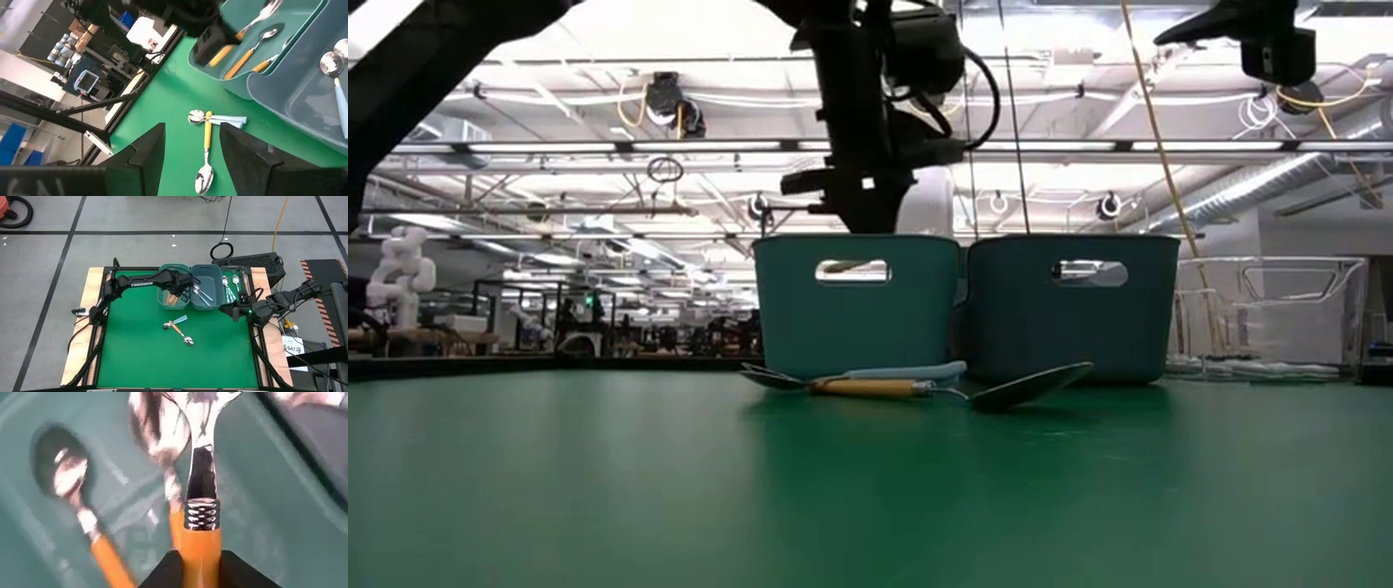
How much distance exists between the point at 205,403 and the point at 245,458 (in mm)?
132

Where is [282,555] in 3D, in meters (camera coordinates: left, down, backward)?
(-0.078, 0.047, -0.208)

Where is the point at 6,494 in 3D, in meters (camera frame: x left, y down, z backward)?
(0.123, 0.003, -0.213)

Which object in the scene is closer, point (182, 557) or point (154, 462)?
point (182, 557)

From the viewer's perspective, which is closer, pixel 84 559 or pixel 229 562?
pixel 229 562

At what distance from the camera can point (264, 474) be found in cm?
21.2

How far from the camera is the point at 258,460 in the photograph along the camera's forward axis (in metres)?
0.21

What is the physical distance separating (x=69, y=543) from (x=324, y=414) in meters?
0.21

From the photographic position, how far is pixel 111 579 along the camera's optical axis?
202 mm

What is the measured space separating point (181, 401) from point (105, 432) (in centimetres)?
14.1

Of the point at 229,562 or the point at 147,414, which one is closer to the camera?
the point at 229,562

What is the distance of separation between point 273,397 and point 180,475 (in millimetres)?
85

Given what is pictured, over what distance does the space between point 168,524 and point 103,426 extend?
0.09 metres

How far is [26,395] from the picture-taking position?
0.22 metres

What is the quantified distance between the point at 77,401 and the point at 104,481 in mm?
63

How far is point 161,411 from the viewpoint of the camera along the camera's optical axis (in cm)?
20.5

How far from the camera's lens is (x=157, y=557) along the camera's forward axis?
0.691 ft

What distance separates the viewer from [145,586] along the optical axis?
0.07 m

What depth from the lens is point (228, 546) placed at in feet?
0.69

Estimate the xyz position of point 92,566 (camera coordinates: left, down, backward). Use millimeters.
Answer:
(60, 56, -210)

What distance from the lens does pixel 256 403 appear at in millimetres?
216
